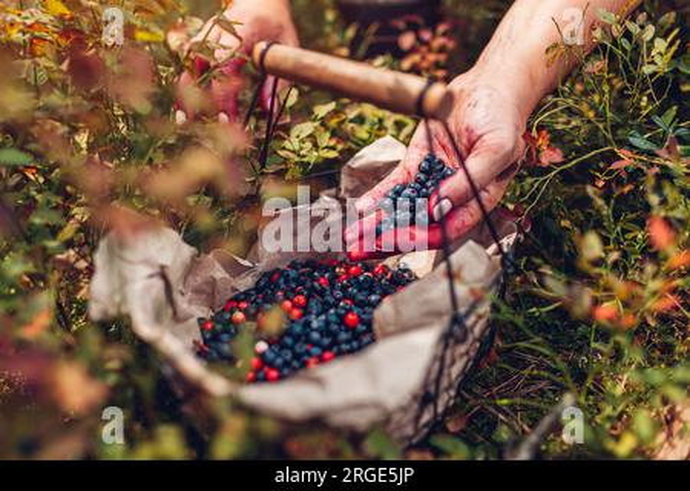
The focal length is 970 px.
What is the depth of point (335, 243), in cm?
90.4
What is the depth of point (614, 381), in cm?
79.8
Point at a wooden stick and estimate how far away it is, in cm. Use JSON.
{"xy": [356, 80], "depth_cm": 70.6}
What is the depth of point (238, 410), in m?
0.648
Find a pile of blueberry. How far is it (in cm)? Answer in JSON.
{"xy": [305, 313], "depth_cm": 81.0}
